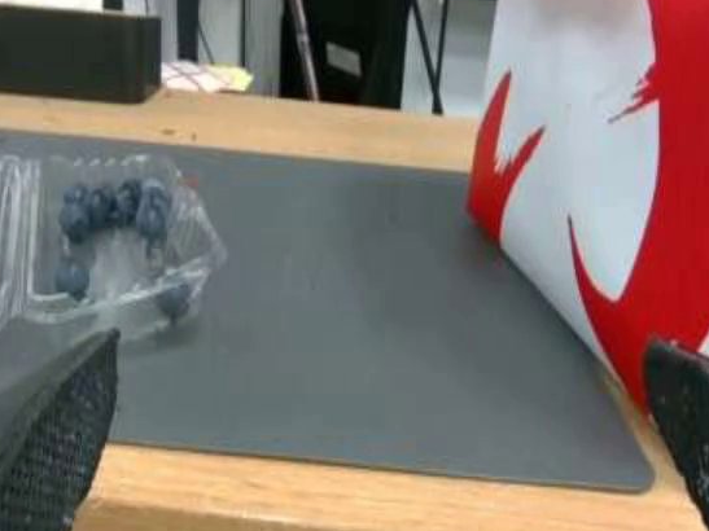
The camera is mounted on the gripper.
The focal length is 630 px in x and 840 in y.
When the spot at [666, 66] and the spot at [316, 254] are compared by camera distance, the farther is the spot at [316, 254].
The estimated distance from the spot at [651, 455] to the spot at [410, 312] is 6 inches.
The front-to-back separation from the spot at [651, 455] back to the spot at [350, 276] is 5 inches.
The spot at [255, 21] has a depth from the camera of 79 inches.
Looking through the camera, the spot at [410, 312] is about 15 inches away.
